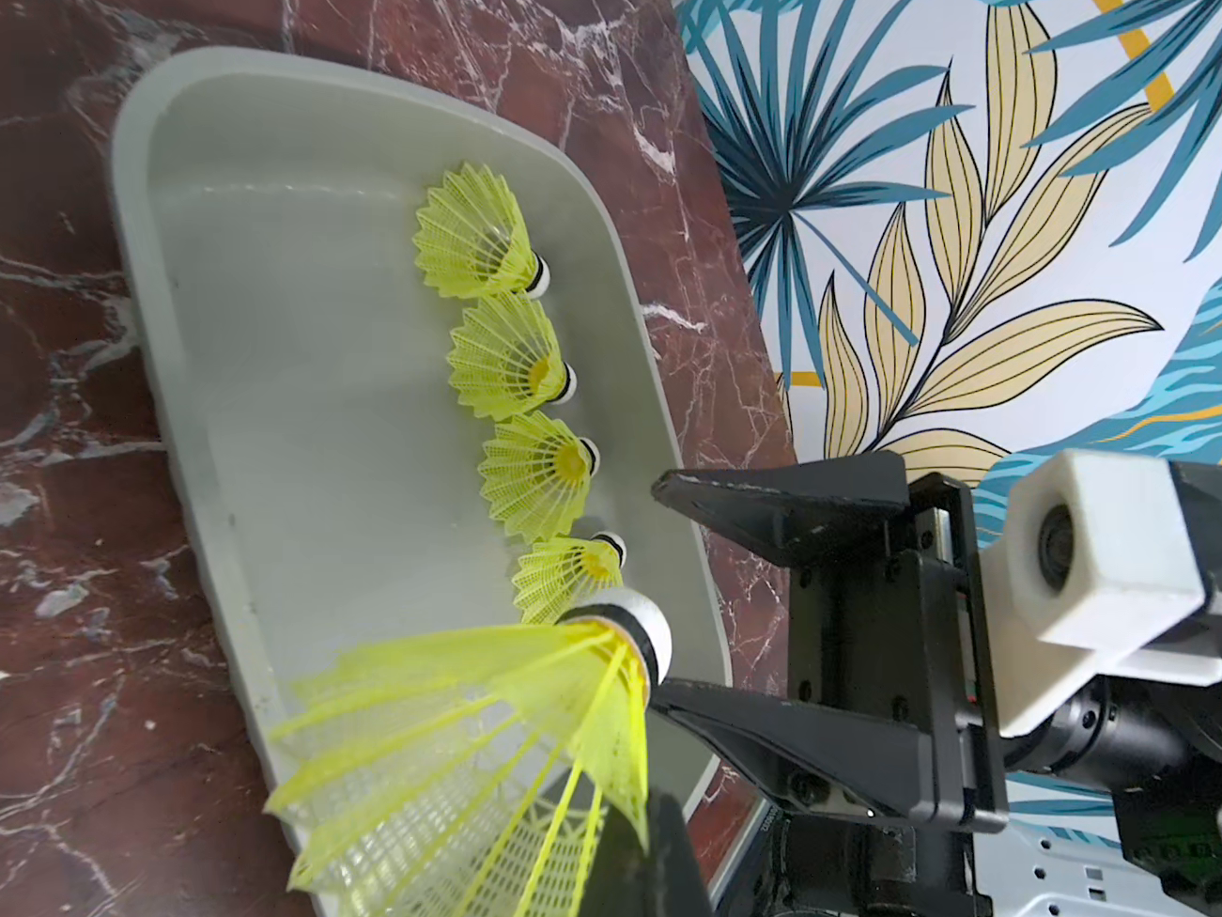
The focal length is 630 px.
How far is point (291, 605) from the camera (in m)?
0.255
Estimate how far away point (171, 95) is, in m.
0.199
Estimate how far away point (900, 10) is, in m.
0.611
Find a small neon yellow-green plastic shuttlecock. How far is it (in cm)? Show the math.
Location: (564, 568)
Edges: (516, 593), (625, 552)
Size in the image = √((625 − 516)² + (593 − 552)²) = 116 px
Physical size ≈ 6.8 cm
Depth = focal length × physical size / size in the image = 630 × 6.8 / 116 = 36.9 cm
